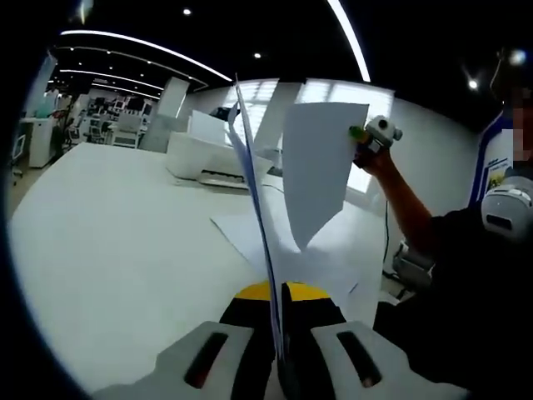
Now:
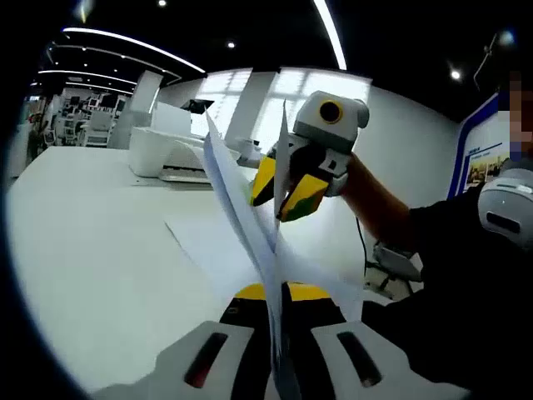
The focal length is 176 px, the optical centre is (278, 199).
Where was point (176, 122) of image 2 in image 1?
[212, 130]
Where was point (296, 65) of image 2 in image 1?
[321, 77]
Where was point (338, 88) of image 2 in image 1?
[362, 100]
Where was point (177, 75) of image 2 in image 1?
[204, 82]
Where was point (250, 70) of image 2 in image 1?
[276, 80]
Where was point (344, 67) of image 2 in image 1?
[368, 80]
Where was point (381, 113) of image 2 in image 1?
[405, 124]
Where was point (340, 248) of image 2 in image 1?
[362, 252]
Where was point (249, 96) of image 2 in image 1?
[276, 105]
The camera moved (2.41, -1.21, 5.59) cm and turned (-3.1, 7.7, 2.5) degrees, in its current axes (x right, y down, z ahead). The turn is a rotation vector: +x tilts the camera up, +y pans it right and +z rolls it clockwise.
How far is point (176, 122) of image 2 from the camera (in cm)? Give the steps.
Match in image 1: (212, 130)
Lens distortion: too large to triangulate
Depth ~ 68.1 cm
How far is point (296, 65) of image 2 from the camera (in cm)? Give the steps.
Match in image 1: (321, 77)
Lens distortion: too large to triangulate
Depth ~ 249.2 cm
